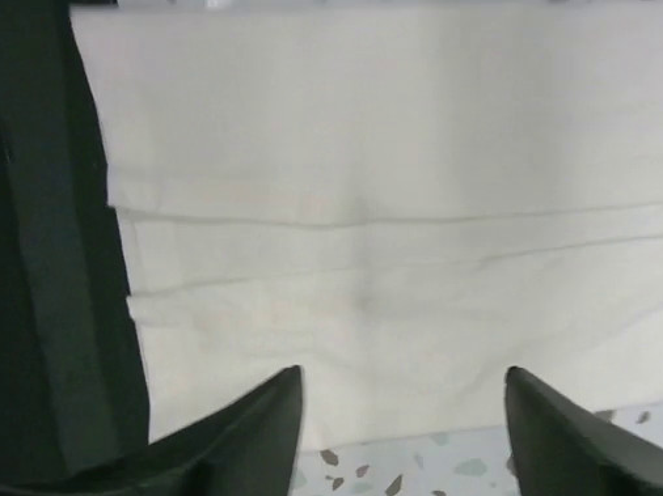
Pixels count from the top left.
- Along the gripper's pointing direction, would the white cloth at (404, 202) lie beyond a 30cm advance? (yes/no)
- No.
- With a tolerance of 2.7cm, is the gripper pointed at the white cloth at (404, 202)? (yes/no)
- No.
